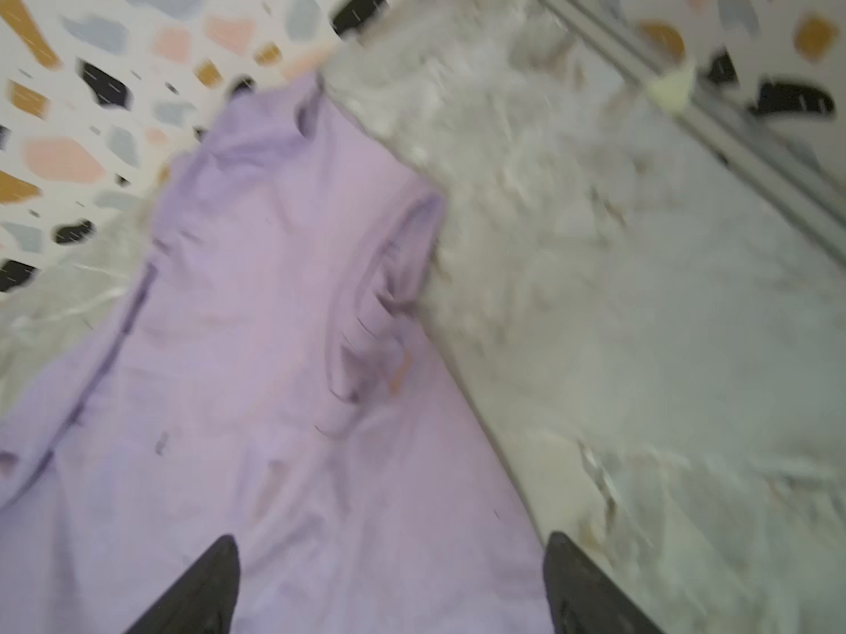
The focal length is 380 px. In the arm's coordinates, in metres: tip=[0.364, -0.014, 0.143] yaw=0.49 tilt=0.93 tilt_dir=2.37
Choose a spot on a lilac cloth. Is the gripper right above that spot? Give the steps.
Lilac cloth: at (258, 408)
Spot straight below the gripper: (476, 528)
Offset right in the image: about -0.148 m
Offset up in the image: about 0.072 m
Image right, in the arm's axes = (cos(yaw), sin(yaw)) = (cos(0.49), sin(0.49)) = (0.882, 0.471)
Image up, in the arm's axes = (-sin(yaw), cos(yaw)) = (-0.471, 0.882)
Move = offset right * image right + offset up * image up = -0.148 * (0.882, 0.471) + 0.072 * (-0.471, 0.882) = (-0.164, -0.006) m
Target = tip + move = (0.364, -0.014) + (-0.164, -0.006) = (0.200, -0.020) m
Distance to move = sqrt((-0.164)^2 + (-0.006)^2) = 0.164 m
Lined up (within 0.02 m)? 0.164 >= 0.02, so no
